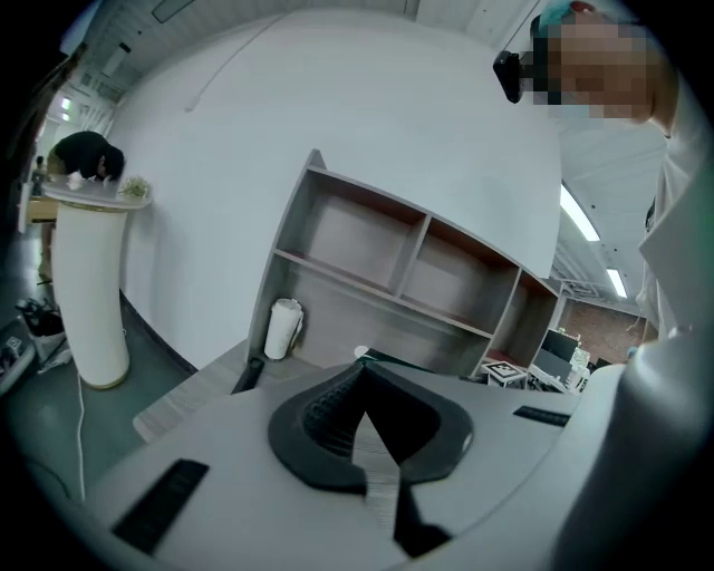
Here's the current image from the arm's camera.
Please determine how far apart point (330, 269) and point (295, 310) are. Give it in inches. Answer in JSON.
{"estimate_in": 6.4}

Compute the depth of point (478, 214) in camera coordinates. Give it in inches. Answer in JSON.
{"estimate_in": 18.4}

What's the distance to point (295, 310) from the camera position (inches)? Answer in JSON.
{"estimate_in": 18.2}

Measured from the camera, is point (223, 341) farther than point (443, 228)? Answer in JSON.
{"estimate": true}

